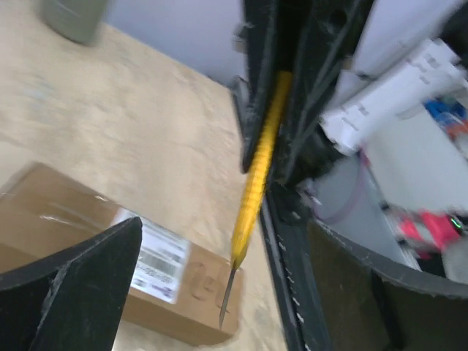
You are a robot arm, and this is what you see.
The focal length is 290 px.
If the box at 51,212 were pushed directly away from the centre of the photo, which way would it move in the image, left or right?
left
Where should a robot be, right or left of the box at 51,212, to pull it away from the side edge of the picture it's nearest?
right
